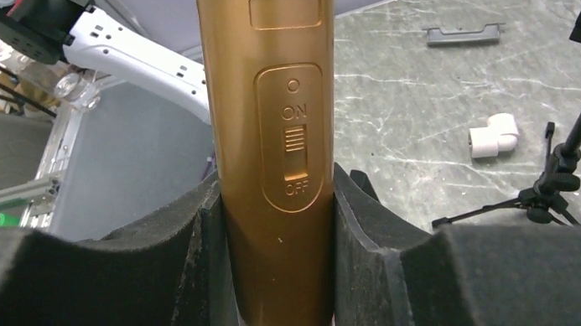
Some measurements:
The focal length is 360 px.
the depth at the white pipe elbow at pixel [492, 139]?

44.5 cm.

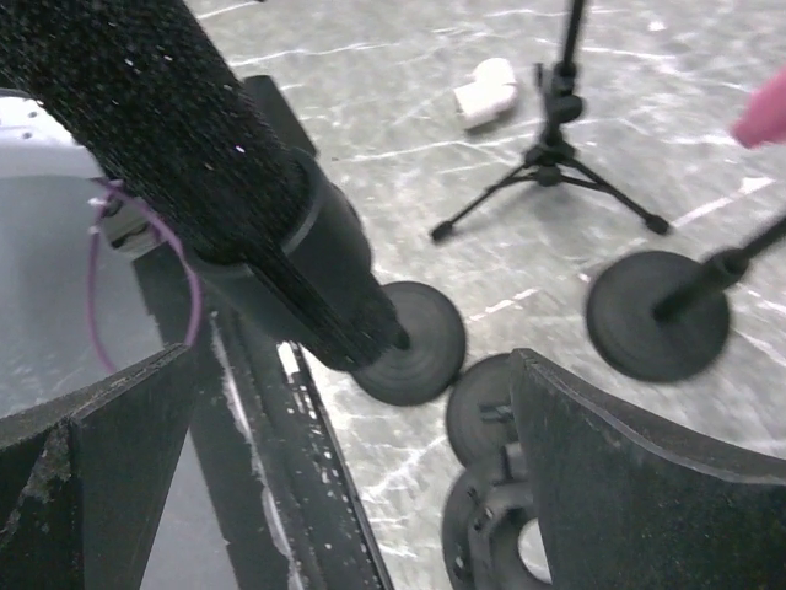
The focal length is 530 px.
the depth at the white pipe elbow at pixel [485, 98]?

48.8 cm.

